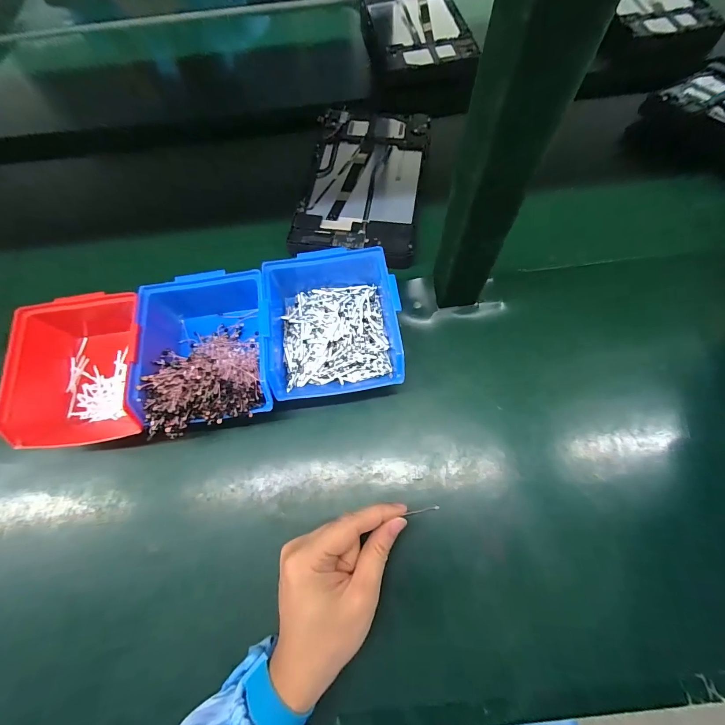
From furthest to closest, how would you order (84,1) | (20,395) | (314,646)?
(84,1) > (20,395) > (314,646)

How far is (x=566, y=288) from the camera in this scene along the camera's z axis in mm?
380

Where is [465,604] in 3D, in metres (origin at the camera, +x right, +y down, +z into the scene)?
(0.086, 0.202, 0.288)

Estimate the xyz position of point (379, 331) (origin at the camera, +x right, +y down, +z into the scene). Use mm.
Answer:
(17, -32, 349)

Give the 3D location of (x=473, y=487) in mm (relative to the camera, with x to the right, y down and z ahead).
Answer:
(103, 115, 320)

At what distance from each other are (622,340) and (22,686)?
63.5 cm

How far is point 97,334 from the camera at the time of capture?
402 mm

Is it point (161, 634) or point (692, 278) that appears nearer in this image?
point (161, 634)

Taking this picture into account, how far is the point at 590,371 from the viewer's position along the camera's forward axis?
36.0 centimetres

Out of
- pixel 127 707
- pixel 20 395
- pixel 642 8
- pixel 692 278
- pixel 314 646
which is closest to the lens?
pixel 314 646

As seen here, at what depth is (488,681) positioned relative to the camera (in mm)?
266

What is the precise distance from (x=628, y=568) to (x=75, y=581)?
484mm

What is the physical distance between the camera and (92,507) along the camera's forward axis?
32.9cm

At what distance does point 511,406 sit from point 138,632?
15.30 inches

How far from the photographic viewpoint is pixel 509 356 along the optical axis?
36.6 cm

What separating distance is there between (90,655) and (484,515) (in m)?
0.354

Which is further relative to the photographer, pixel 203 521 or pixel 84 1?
pixel 84 1

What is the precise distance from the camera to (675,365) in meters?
0.349

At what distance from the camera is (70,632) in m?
0.299

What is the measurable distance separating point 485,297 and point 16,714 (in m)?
0.559

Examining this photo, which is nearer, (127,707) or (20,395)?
(127,707)

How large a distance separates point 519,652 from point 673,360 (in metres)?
0.311

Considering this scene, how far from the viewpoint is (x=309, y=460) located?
0.336m
